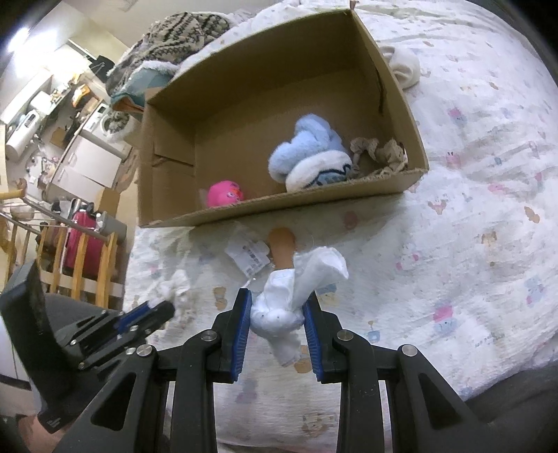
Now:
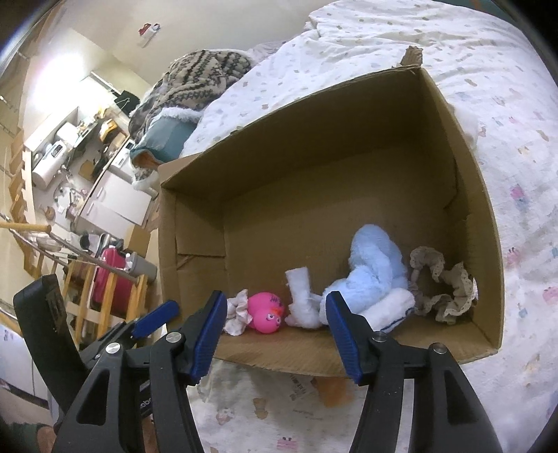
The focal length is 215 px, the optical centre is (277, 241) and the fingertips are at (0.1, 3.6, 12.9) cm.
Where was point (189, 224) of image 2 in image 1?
[166, 133]
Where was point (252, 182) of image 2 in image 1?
[221, 102]
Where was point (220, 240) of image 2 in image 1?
[191, 152]
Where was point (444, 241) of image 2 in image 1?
[379, 134]
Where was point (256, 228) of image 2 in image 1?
[222, 137]
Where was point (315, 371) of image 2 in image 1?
[270, 200]
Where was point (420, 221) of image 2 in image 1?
[358, 121]
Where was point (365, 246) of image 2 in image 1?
[305, 121]
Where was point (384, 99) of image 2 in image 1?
[325, 33]
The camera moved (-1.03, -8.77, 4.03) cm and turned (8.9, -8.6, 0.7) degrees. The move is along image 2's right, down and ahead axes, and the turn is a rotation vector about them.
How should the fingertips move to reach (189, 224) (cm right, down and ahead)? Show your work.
In image 1: (166, 133)
Lens distortion: too large to triangulate
Depth ≈ 24.9 cm
Right of the camera ≈ -10.9 cm
Down from the camera ≈ -2.1 cm
From the fingertips = (right, down, depth) - fingertips = (-10.9, -2.1, 24.9) - (0.1, 3.6, 12.9) = (-11.0, -5.7, 12.0) cm
Between the fingers? no
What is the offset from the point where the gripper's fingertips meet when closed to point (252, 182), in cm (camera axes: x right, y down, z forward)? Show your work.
In image 1: (221, 102)
Lens distortion: too large to triangulate
Depth ≈ 25.1 cm
Right of the camera ≈ -3.0 cm
Down from the camera ≈ -7.1 cm
From the fingertips = (right, down, depth) - fingertips = (-3.0, -7.1, 25.1) - (0.1, 3.6, 12.9) = (-3.1, -10.7, 12.2) cm
Between the fingers? no
